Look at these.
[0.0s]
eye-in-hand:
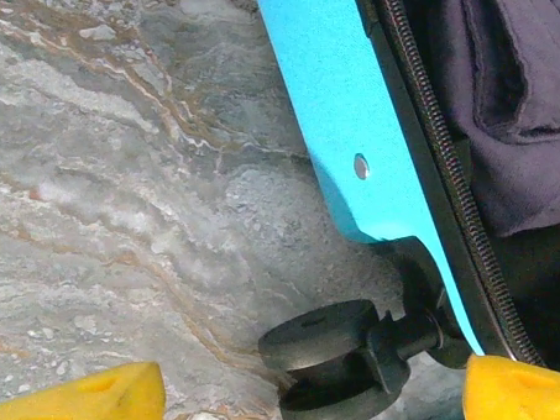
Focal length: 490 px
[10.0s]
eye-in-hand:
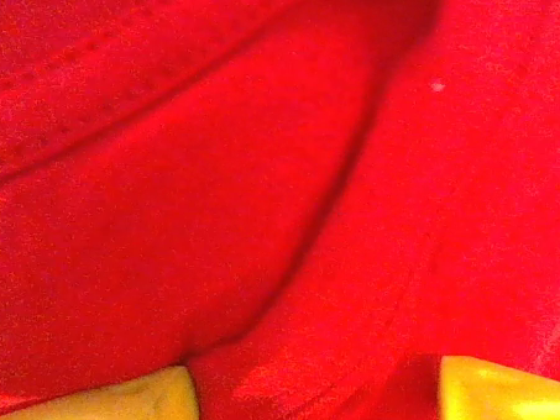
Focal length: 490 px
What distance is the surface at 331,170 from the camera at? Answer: It's roughly 8.7cm from the lens.
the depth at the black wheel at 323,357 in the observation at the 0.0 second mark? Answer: I'd estimate 19.7cm.
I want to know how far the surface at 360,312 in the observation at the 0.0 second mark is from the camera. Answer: I'd estimate 20.8cm.
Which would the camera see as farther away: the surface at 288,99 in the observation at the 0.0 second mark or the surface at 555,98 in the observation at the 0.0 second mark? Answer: My answer is the surface at 288,99 in the observation at the 0.0 second mark.
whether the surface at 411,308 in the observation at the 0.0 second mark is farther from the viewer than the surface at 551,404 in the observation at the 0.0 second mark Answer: Yes.
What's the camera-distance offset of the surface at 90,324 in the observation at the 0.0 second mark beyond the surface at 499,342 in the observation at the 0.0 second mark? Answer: Looks like 7.5cm.
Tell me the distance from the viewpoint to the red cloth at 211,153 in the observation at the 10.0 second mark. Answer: Close to 8.4cm.
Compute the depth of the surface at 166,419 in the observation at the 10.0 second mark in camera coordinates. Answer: The depth is 7.8cm.
